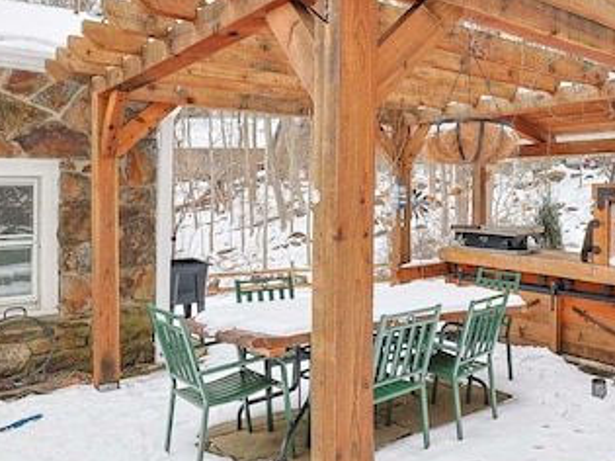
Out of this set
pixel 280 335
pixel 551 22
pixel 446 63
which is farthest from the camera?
pixel 446 63

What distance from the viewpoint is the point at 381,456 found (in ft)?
11.0

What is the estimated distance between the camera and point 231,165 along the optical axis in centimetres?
1364

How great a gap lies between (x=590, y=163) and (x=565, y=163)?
0.67m

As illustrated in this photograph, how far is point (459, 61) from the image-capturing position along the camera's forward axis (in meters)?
3.82

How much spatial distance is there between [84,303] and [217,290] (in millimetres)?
3387

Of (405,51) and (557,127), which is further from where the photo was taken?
(557,127)

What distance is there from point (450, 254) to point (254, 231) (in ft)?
25.2

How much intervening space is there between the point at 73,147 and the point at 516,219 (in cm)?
922

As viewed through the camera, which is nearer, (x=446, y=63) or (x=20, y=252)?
(x=446, y=63)

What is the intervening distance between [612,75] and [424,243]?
280 inches

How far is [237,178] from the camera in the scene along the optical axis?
15890mm

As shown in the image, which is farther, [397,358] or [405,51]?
[397,358]

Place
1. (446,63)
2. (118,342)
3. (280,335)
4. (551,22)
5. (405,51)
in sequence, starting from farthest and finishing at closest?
(118,342) > (446,63) > (280,335) > (551,22) > (405,51)

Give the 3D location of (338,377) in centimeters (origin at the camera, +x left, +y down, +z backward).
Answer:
(-11, 44, -188)

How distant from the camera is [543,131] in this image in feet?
19.5

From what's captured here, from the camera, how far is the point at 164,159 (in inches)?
212

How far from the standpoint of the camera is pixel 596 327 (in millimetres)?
4682

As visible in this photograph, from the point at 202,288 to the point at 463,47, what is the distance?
360 centimetres

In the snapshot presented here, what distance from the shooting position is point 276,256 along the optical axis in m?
12.1

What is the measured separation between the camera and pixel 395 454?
3.38 meters

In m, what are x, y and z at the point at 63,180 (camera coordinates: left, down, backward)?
(1.82, -0.41, -5.11)

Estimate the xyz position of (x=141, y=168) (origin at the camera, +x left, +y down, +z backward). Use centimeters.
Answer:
(132, -53, -533)
